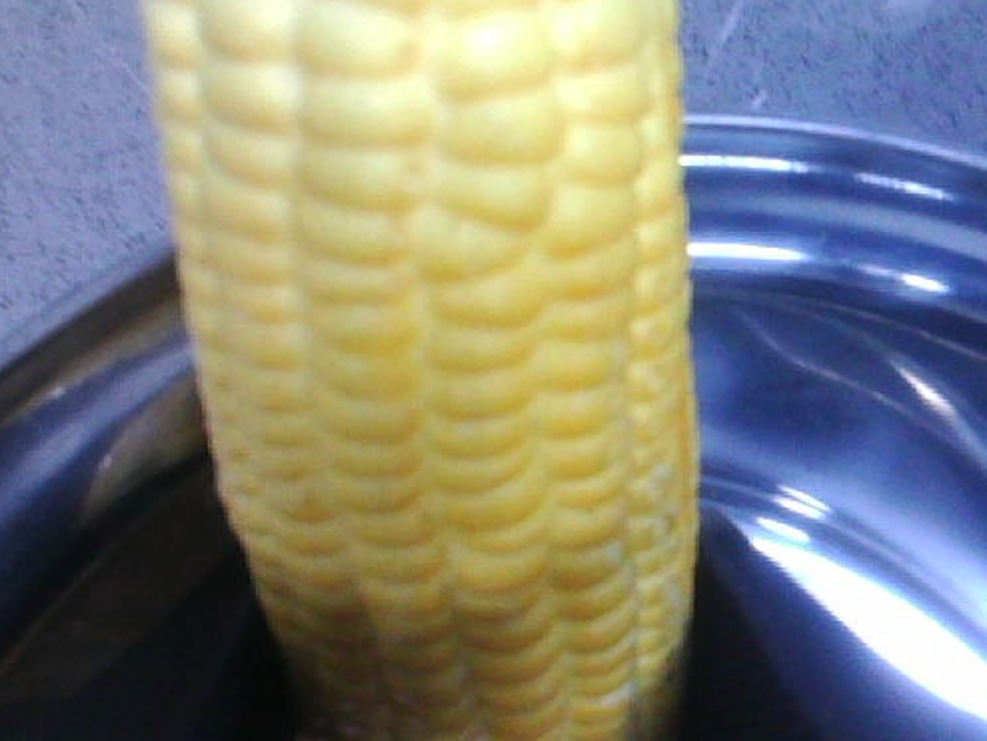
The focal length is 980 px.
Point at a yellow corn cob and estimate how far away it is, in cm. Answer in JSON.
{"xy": [418, 90], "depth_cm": 6.7}
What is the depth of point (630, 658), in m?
0.092
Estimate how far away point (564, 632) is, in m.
0.088
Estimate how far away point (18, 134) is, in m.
0.295
